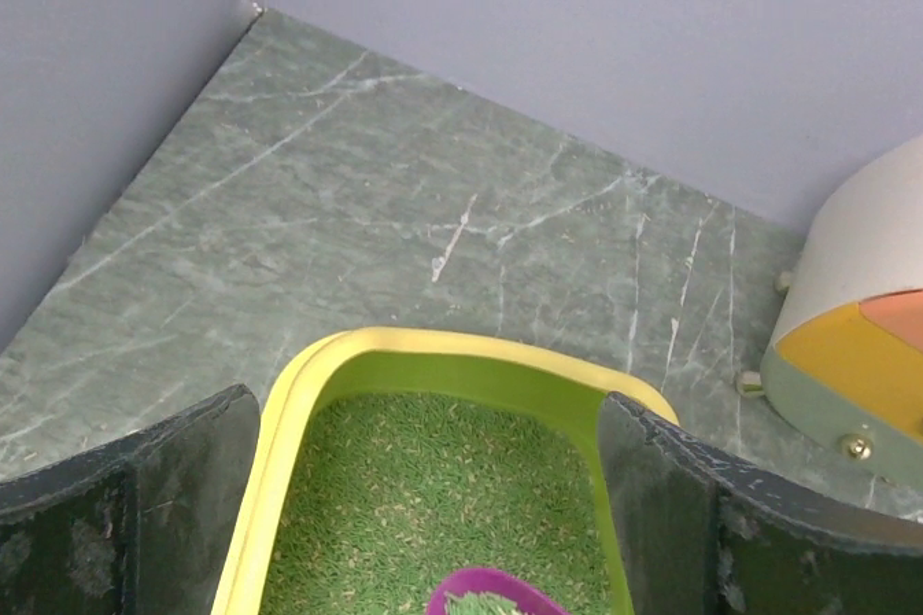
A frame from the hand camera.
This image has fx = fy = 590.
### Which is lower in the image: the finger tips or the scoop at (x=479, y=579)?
the scoop at (x=479, y=579)

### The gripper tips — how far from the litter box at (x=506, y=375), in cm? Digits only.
28.8

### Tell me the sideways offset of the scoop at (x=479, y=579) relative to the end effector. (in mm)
right: 19

